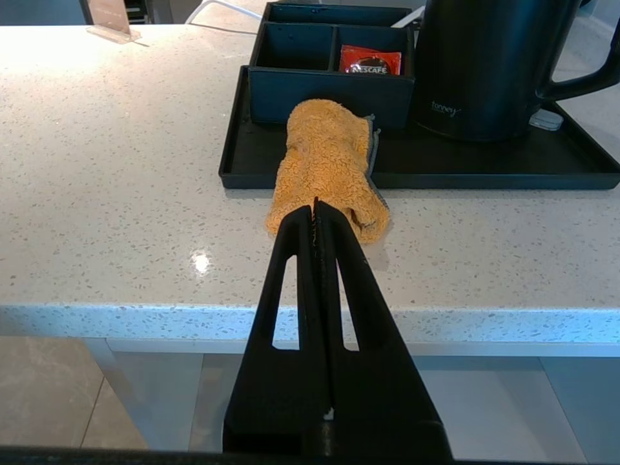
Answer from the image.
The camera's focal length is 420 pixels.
Figure out whether the spot at pixel (59, 248) or the spot at pixel (516, 194) is nearer the camera.
[A] the spot at pixel (59, 248) [B] the spot at pixel (516, 194)

[A]

Give me the range from the camera to the spot at pixel (160, 333).
[A] 28.0 cm [B] 16.8 cm

[A]

Distance from the spot at pixel (160, 333) to the spot at pixel (516, 194)?
[A] 11.2 cm [B] 21.9 cm [C] 15.7 cm [D] 30.7 cm

[D]

Could you estimate how far the spot at pixel (615, 132) is from the camera?
[A] 44.5 cm [B] 89.1 cm

[A]

Estimate the distance between the camera and the spot at pixel (446, 44).
[A] 37.9 cm [B] 144.3 cm [C] 74.0 cm [D] 281.4 cm

[A]

Quick sanity check: the spot at pixel (75, 190) more than 15 cm out from the camera?
[A] No [B] Yes

[B]

Is it more than 200 cm from the camera to the spot at pixel (78, 415)?
[A] No [B] Yes

[A]

